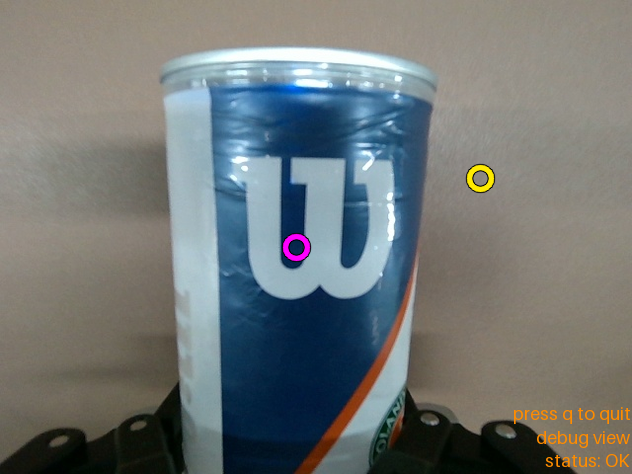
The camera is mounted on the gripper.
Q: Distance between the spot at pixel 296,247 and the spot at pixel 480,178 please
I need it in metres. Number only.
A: 0.096
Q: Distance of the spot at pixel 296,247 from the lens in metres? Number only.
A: 0.085
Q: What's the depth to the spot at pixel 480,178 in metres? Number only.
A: 0.149
